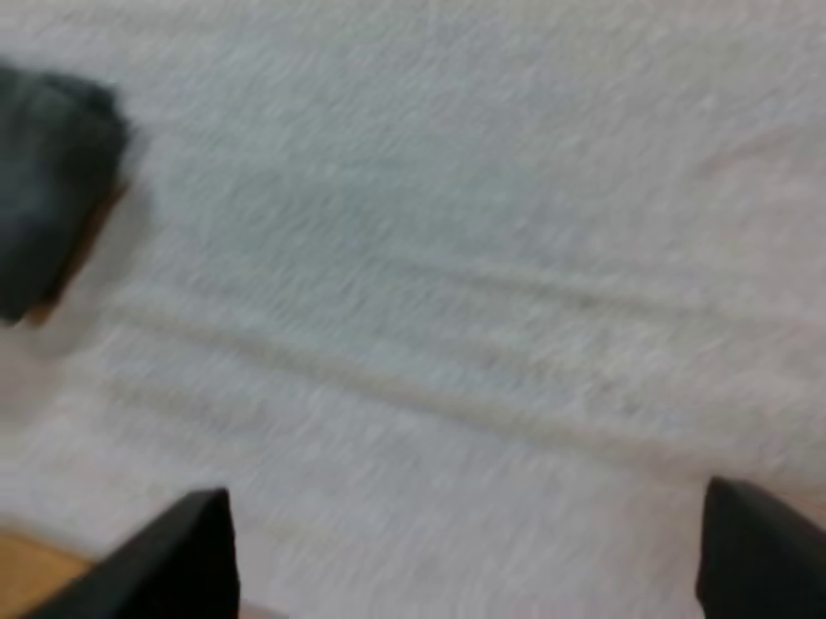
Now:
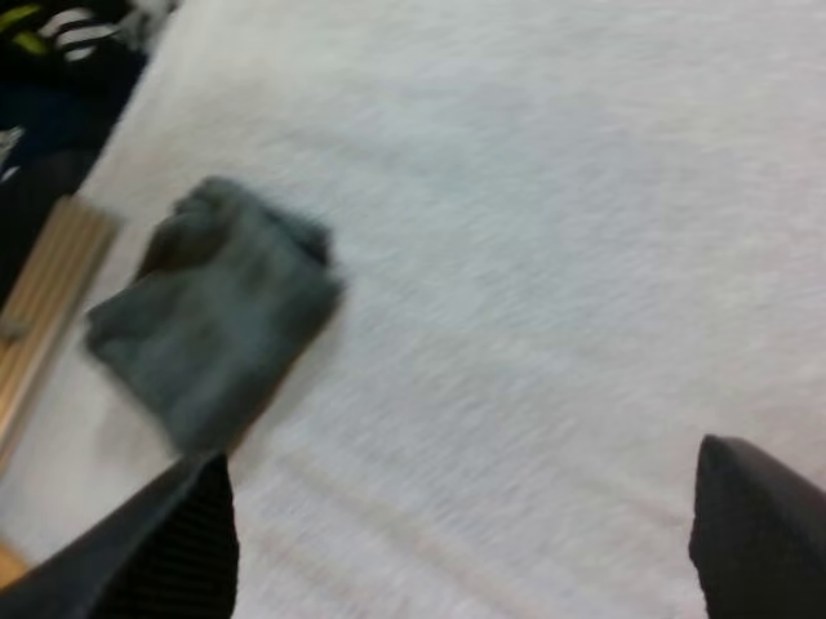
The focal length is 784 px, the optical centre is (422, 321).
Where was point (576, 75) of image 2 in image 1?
out of view
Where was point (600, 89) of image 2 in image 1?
out of view
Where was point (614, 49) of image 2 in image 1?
out of view
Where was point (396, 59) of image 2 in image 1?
out of view
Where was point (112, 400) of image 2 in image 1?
out of view
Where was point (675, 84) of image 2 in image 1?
out of view
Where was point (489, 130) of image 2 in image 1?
out of view
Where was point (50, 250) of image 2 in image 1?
out of view
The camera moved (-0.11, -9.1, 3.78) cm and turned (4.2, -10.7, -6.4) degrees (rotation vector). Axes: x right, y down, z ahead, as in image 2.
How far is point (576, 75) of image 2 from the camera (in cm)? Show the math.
Same point in image 1: out of view, so can't triangulate
Estimated depth ≈ 43.5 cm
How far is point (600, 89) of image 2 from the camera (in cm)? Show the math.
Same point in image 1: out of view, so can't triangulate
Estimated depth ≈ 42.3 cm
